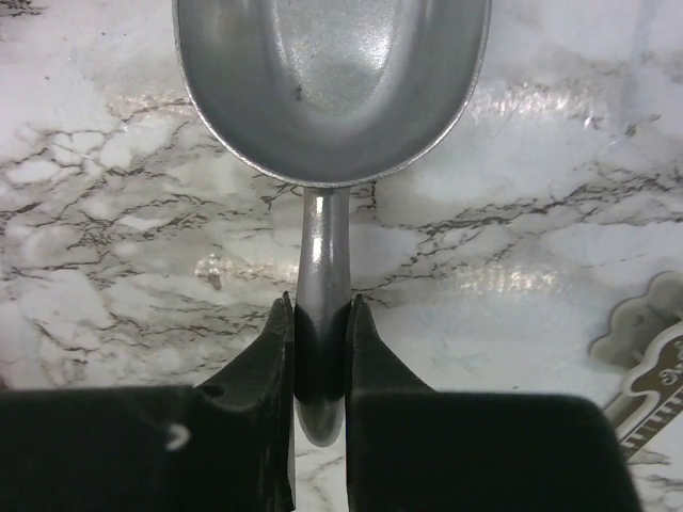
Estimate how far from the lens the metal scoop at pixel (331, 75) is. 133 mm.
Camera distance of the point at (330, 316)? 126 mm.
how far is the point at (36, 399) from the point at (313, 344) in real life 93 mm.
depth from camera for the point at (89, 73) 156 mm.
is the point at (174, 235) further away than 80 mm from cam Yes.
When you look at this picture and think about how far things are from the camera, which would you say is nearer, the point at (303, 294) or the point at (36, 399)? The point at (36, 399).
